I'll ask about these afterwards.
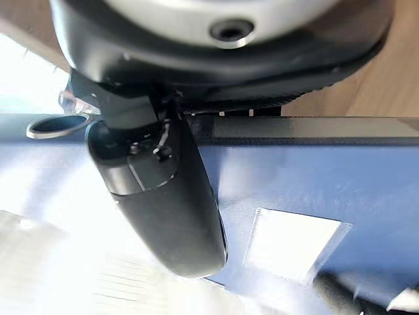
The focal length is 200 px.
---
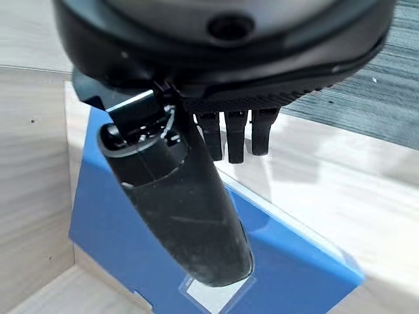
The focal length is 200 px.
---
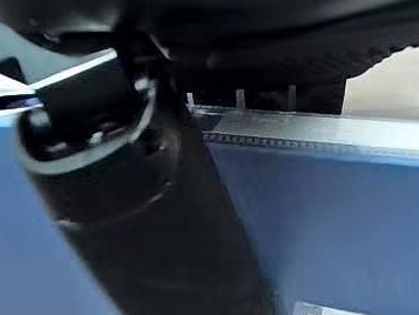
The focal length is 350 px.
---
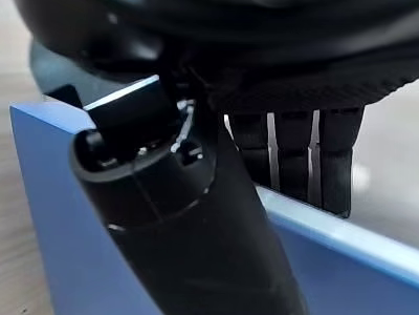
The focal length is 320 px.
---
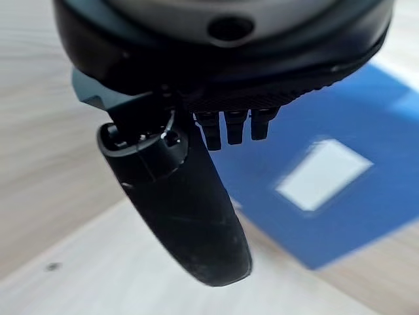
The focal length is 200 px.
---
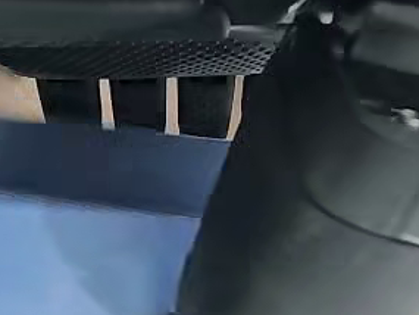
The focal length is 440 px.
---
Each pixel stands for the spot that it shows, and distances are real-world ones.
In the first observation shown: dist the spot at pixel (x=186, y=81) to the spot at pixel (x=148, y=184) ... 33 mm
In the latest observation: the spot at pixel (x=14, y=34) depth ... 65 mm
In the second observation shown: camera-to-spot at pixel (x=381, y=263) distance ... 185 mm
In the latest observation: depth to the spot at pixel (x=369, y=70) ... 56 mm
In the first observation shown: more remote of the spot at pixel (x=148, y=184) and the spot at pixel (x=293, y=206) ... the spot at pixel (x=293, y=206)
